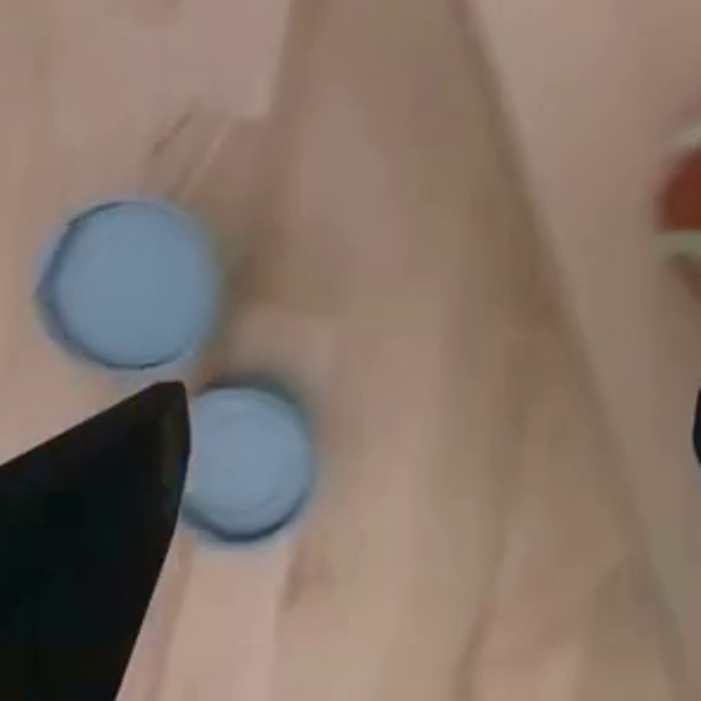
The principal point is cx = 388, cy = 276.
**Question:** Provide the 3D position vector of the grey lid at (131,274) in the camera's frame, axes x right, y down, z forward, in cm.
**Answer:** (-8.9, -0.1, 27.3)

